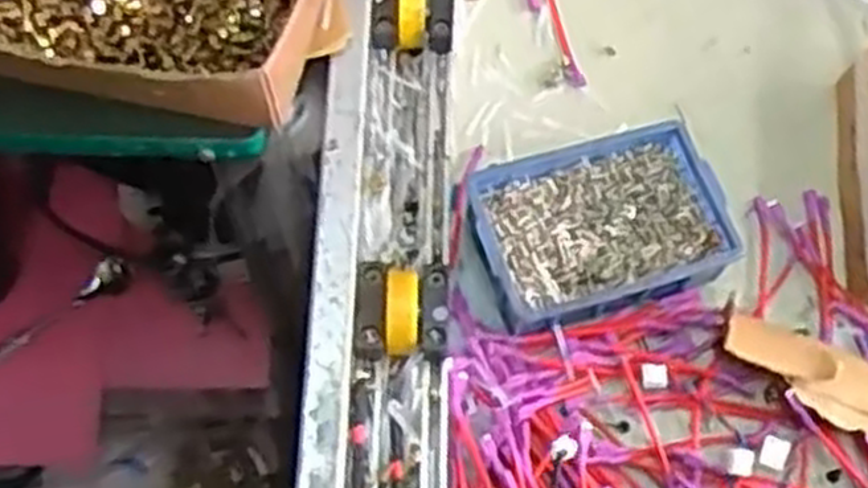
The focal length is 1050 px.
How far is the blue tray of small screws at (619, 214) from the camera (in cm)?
64.7
